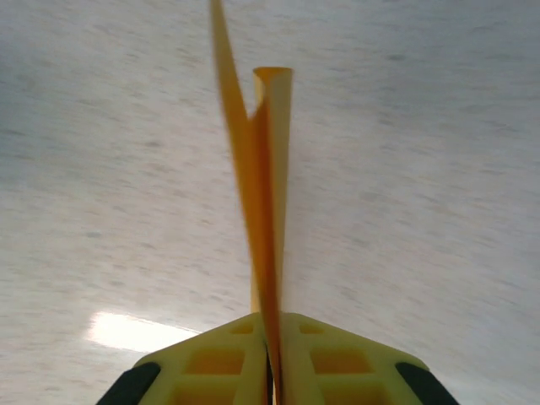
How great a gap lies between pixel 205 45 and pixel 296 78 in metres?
0.066

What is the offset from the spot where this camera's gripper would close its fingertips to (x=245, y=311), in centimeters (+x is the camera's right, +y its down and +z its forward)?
(-2.0, 4.1, 14.3)

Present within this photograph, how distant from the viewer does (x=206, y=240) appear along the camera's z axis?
233 mm

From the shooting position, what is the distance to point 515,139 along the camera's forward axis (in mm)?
226

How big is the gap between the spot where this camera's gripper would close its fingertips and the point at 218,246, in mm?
145

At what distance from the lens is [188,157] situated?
9.02 inches

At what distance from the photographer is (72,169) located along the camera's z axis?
0.231 metres

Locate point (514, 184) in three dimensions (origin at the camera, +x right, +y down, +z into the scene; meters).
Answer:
(0.169, -0.015, 0.228)

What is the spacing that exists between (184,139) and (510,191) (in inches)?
9.05

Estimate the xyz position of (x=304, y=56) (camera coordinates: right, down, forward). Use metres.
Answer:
(0.022, -0.101, 0.224)

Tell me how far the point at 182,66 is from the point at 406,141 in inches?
6.38

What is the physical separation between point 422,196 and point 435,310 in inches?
3.24

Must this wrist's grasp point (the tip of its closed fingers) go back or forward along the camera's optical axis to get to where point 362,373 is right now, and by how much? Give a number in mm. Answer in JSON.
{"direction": "back", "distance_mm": 32}

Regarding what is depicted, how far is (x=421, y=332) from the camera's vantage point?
23.5 centimetres

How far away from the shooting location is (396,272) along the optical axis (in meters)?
0.232

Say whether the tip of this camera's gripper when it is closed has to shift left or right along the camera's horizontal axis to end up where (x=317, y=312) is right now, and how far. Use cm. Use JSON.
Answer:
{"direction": "right", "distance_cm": 3.2}

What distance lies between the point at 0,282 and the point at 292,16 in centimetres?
27.9

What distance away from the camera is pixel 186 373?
0.061 metres

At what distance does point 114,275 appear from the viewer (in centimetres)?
23.5

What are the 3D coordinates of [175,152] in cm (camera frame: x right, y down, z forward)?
(-6.6, -3.7, 22.9)

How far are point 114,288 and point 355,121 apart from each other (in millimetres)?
207

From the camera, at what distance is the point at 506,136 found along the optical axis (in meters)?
0.226
